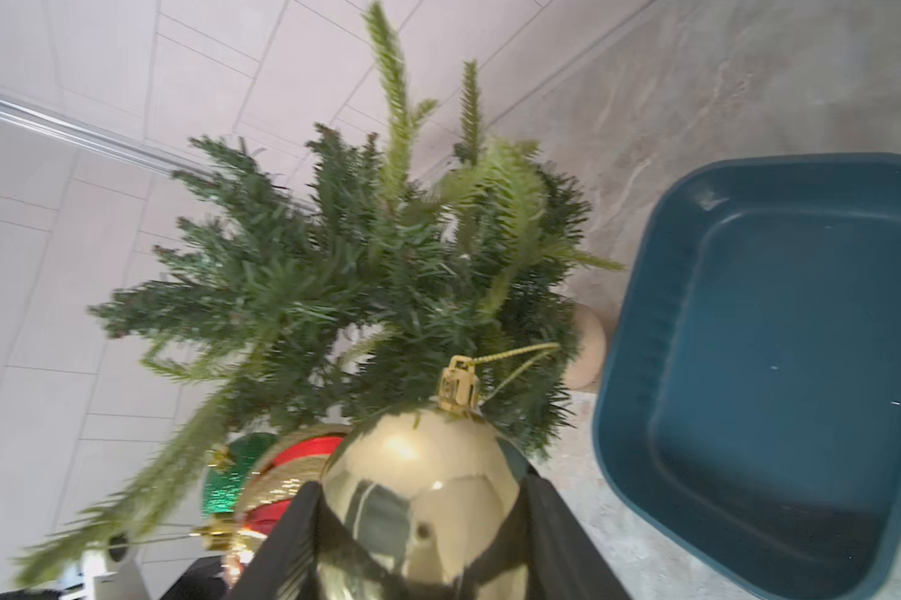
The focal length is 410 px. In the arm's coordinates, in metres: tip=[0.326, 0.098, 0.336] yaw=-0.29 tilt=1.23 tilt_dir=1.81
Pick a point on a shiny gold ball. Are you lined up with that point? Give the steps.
Shiny gold ball: at (420, 502)
Going straight down, the gripper lands at: (852, 499)
Gap right in the image ≈ 0.017 m (measured in the arm's xy plane; from this camera angle, the point appears left of the landing spot)
Gap up in the image ≈ -0.001 m
Image right, in the arm's axes = (cos(yaw), sin(yaw)) = (cos(-0.29), sin(-0.29)) = (0.958, -0.286)
Image up, in the arm's axes = (-sin(yaw), cos(yaw)) = (0.286, 0.958)
Move = gap right * image right + gap up * image up = 0.017 * (0.958, -0.286) + (-0.001) * (0.286, 0.958) = (0.016, -0.006) m
Target = tip + move = (0.326, 0.098) + (0.016, -0.006) = (0.342, 0.092) m
Length of the move = sqrt(0.016^2 + (-0.006)^2) = 0.017 m
Lined up (within 0.02 m)? 0.017 < 0.02, so yes
